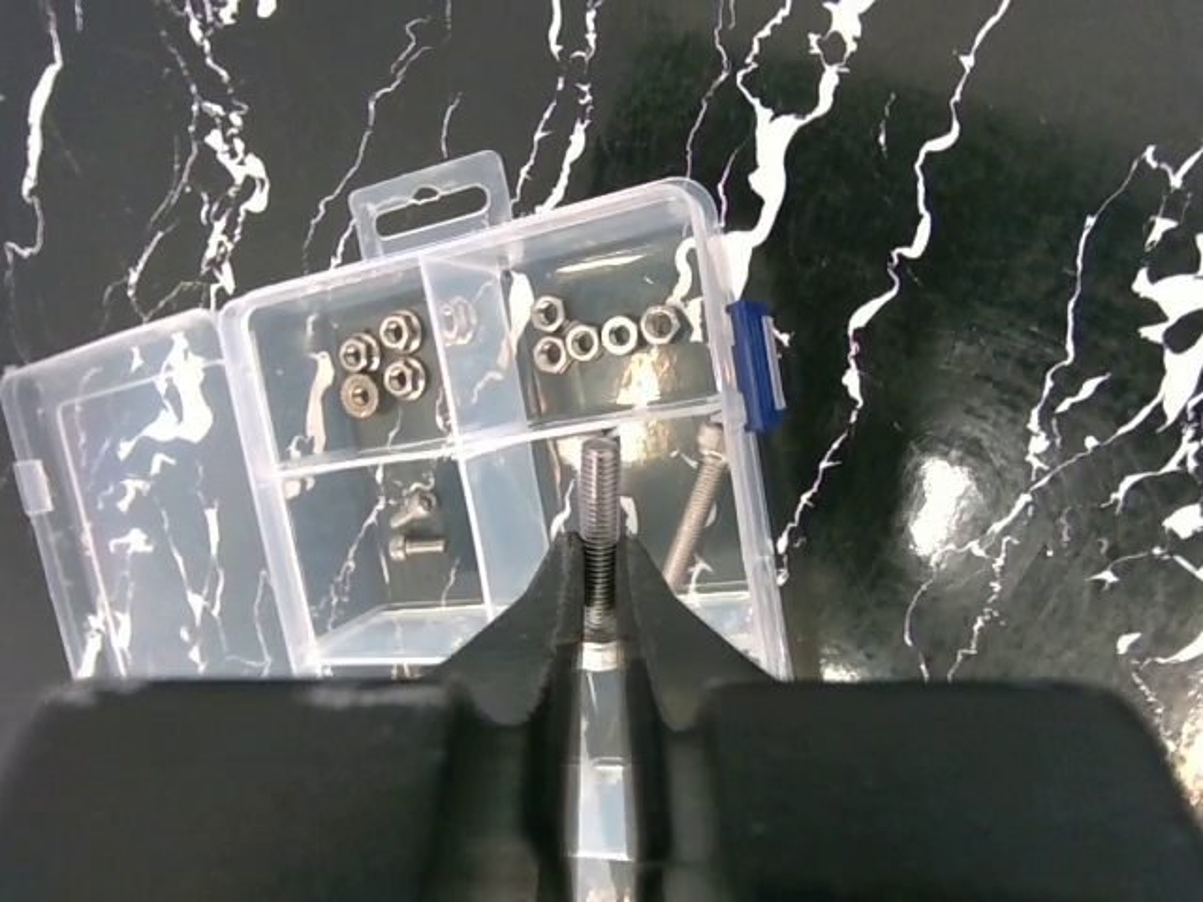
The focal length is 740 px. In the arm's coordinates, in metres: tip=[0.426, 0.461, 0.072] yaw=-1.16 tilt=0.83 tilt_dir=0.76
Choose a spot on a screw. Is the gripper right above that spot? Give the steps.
Screw: pixel (690, 521)
Spot straight below the gripper: (667, 514)
Gap right in the picture ~ 0.006 m
Gap up in the picture ~ -0.001 m
Picture right, in the arm's axes = (cos(yaw), sin(yaw)) = (cos(-1.16), sin(-1.16)) = (0.399, -0.917)
Picture up, in the arm's axes = (-sin(yaw), cos(yaw)) = (0.917, 0.399)
Move = gap right * picture right + gap up * picture up = 0.006 * (0.399, -0.917) + (-0.001) * (0.917, 0.399) = (0.001, -0.006) m
Goal = tip + move = (0.426, 0.461) + (0.001, -0.006) = (0.427, 0.455) m
Distance to move = sqrt(0.001**2 + (-0.006)**2) = 0.006 m
Lined up (within 0.02 m)? 0.006 < 0.02, so yes
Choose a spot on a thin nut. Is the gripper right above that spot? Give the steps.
Thin nut: pixel (553, 357)
Spot straight below the gripper: (667, 514)
Gap right in the picture ~ -0.033 m
Gap up in the picture ~ 0.042 m
Picture right, in the arm's axes = (cos(yaw), sin(yaw)) = (cos(-1.16), sin(-1.16)) = (0.399, -0.917)
Picture up, in the arm's axes = (-sin(yaw), cos(yaw)) = (0.917, 0.399)
Move = gap right * picture right + gap up * picture up = -0.033 * (0.399, -0.917) + 0.042 * (0.917, 0.399) = (0.025, 0.047) m
Goal = tip + move = (0.426, 0.461) + (0.025, 0.047) = (0.451, 0.508) m
Distance to move = sqrt(0.025**2 + 0.047**2) = 0.053 m
Lined up (within 0.02 m)? 0.053 >= 0.02, so no
